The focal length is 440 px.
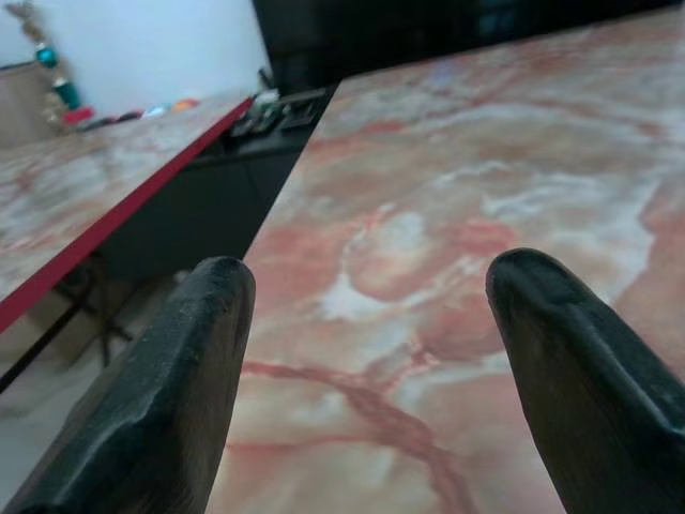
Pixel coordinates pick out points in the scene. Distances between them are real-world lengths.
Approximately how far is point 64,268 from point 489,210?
369 mm

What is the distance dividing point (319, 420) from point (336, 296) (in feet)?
0.265

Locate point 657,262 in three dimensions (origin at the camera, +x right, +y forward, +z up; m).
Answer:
(0.148, 0.204, -0.003)

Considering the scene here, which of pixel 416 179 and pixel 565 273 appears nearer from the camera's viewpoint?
pixel 565 273

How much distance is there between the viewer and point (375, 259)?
0.263m

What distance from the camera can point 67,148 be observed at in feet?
2.669

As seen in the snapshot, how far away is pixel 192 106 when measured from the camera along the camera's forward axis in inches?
33.60

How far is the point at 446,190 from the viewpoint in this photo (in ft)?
1.045

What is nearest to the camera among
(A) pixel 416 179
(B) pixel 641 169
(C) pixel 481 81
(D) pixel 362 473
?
(D) pixel 362 473

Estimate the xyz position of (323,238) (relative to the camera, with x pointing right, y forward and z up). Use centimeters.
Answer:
(-1.6, 30.2, 1.3)

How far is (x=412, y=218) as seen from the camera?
29.5 centimetres

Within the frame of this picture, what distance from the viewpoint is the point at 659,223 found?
0.227 m

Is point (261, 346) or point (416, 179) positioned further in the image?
point (416, 179)

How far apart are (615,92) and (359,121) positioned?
274mm

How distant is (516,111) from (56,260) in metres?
0.455

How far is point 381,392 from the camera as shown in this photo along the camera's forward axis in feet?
0.589

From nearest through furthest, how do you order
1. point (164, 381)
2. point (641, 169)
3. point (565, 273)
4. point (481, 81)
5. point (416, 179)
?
point (164, 381) → point (565, 273) → point (641, 169) → point (416, 179) → point (481, 81)

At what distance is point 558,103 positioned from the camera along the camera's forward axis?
0.419 meters

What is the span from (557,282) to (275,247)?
0.244 m

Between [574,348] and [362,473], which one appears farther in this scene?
[362,473]

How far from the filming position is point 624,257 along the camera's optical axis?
0.212 metres

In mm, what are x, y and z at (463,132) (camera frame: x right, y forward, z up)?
(113, 415, 121)

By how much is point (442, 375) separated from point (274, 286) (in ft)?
0.409
